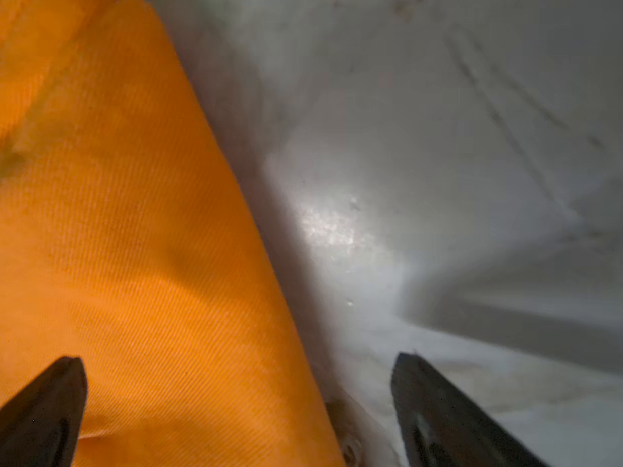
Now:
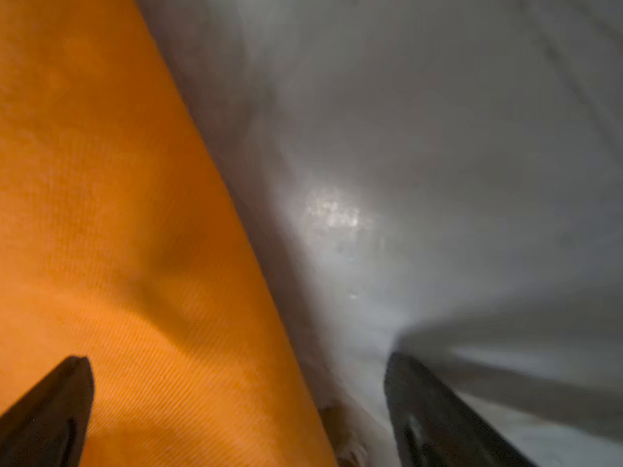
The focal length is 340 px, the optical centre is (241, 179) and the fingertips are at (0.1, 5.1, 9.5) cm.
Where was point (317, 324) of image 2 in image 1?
[319, 327]
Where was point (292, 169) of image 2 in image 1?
[300, 196]
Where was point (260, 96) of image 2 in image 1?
[274, 136]
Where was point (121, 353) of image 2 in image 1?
[146, 352]
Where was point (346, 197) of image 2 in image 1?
[343, 220]
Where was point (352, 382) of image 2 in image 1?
[348, 379]
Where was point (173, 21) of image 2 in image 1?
[204, 78]
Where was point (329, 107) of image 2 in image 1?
[330, 147]
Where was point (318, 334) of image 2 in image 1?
[319, 337]
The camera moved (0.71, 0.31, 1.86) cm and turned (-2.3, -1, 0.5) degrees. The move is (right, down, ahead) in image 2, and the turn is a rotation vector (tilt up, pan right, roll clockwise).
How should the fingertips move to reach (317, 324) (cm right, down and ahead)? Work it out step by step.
Match in image 1: (319, 327)
Lens distortion: small, but non-square pixels can throw off triangulation
Depth ~ 10.5 cm
Right of the camera ~ 2.3 cm
Down from the camera ~ 4.2 cm
From the fingertips = (right, down, depth) - fingertips = (2.3, 4.2, 10.5) - (0.1, 5.1, 9.5) = (2.2, -0.9, 1.0) cm
Would the fingertips close on that exact spot? maybe
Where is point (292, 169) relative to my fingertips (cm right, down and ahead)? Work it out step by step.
Match in image 1: (300, 196)
Lens distortion: small
Corrected for the turn = (300, 196) rotated by (2.3, 1, -0.5) degrees = (306, 182)
Disparity in x = 306 - 292 = 14 px
Pixels from centre = 306 - 241 = 65 px
Depth = (focal length * move right - pixels from centre * move ahead) / disparity = (340 * 0.71 - 65 * 1.86) / 14 = (241.4 - 120.9) / 14 = 120.5 / 14 = 8.6 cm
Right of the camera = (x - centre x) * depth / focal length = (292 - 241) * 8.6 / 340 = 1.3 cm
Down from the camera = (y - centre y) * depth / focal length = (169 - 179) * 8.6 / 340 = -0.3 cm
From the fingertips = (right, down, depth) - fingertips = (1.3, -0.3, 8.6) - (0.1, 5.1, 9.5) = (1.2, -5.4, -0.9) cm
Would the fingertips close on that exact spot? no
